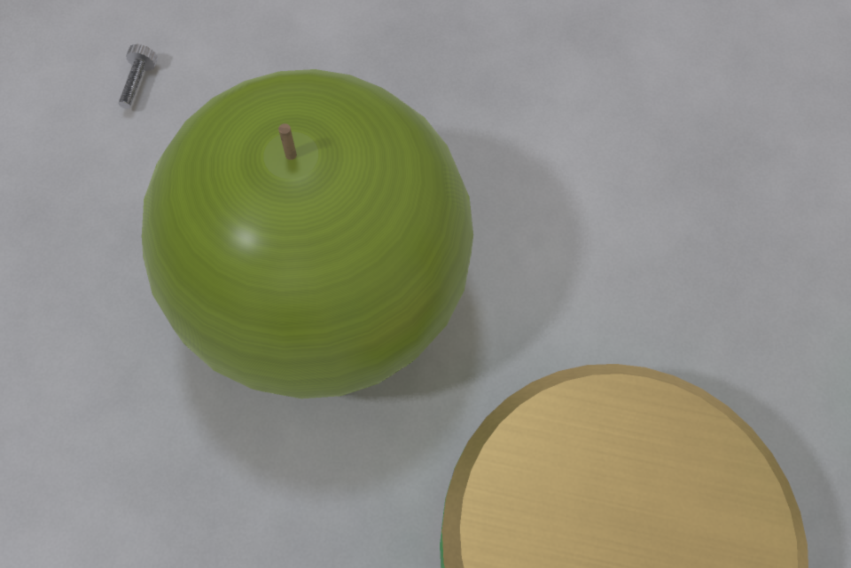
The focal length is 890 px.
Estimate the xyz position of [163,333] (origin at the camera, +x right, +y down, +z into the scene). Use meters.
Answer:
(-0.077, 0.014, 0.261)

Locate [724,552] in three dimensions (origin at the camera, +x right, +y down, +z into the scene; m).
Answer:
(0.068, 0.061, 0.202)

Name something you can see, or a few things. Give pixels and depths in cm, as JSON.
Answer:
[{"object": "bolt", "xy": [139, 64], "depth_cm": 29.2}]

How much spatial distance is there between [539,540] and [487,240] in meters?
0.101

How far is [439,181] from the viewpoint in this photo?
0.208 m

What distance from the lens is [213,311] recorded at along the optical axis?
0.649ft

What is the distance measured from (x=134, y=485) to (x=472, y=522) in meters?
0.098

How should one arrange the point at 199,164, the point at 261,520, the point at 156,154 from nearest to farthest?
the point at 199,164 < the point at 261,520 < the point at 156,154

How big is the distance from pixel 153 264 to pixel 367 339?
0.175 ft

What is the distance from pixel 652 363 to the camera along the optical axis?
0.257 meters

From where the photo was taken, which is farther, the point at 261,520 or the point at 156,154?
the point at 156,154

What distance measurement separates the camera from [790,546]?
0.665 feet

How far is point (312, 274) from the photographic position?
19.1 cm

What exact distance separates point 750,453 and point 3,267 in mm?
218

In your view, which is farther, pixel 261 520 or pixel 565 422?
pixel 261 520

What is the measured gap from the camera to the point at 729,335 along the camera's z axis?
261 mm

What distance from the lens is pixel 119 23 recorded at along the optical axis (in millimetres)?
307

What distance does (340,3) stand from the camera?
0.311 m
